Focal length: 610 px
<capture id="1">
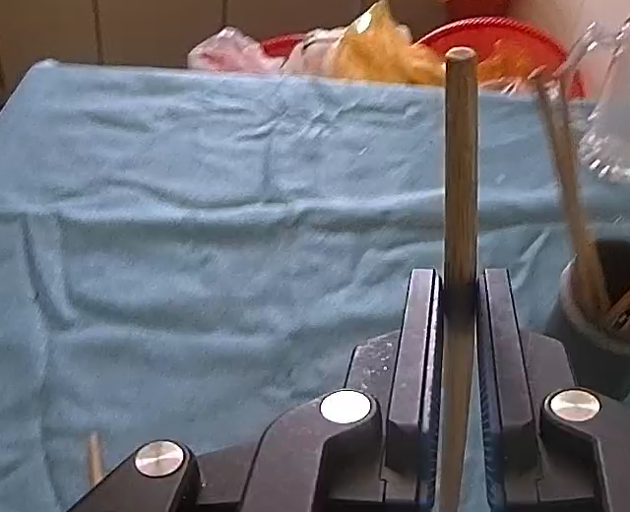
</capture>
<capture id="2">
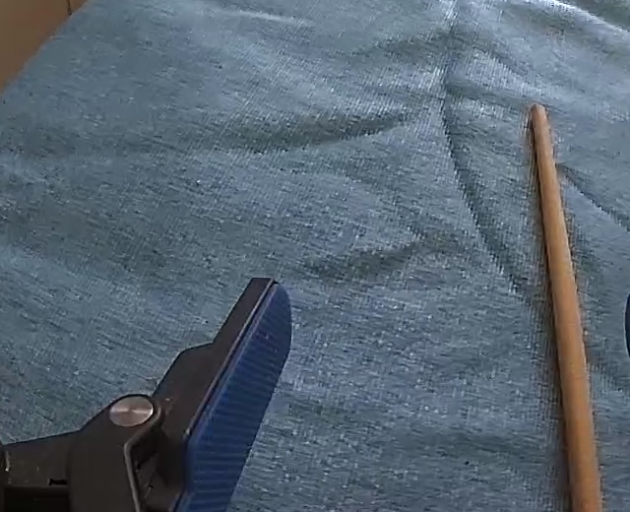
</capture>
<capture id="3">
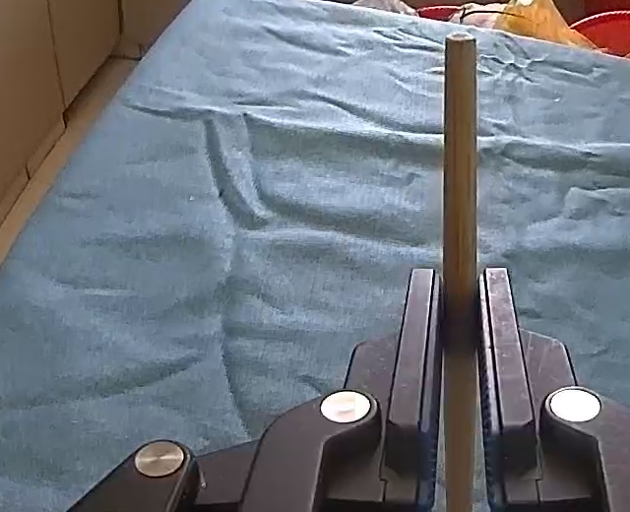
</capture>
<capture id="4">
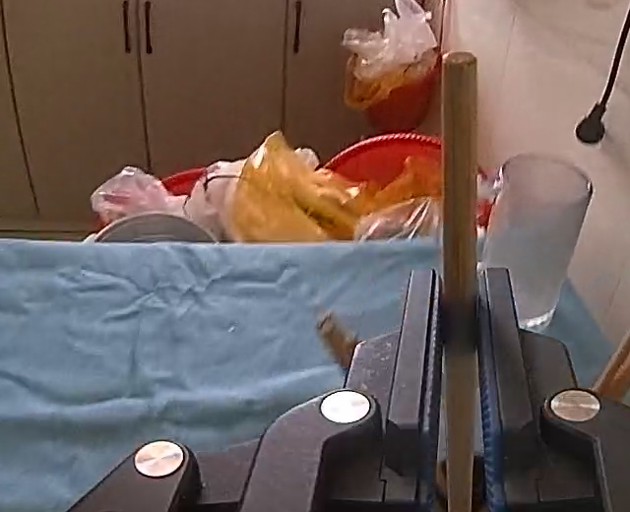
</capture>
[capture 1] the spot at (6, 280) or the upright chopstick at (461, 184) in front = upright chopstick at (461, 184)
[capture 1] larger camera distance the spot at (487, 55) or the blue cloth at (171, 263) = spot at (487, 55)
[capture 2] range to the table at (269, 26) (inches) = 8.6
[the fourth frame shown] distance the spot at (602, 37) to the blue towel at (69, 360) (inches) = 27.1
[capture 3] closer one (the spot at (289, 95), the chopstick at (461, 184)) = chopstick at (461, 184)
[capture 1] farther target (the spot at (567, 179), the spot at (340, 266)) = spot at (340, 266)
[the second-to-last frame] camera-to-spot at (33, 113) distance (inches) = 52.3
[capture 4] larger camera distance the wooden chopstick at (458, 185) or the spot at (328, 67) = spot at (328, 67)
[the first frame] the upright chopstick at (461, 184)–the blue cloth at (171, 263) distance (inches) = 14.1
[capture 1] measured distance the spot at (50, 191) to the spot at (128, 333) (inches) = 6.3
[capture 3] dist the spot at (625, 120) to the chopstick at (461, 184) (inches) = 18.4
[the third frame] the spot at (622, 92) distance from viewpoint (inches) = 20.4
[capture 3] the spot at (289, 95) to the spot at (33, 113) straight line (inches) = 43.5
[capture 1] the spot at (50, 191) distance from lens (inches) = 18.8
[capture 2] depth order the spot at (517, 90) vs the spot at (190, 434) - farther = spot at (517, 90)
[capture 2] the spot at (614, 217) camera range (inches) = 7.4
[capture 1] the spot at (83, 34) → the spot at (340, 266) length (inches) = 55.2
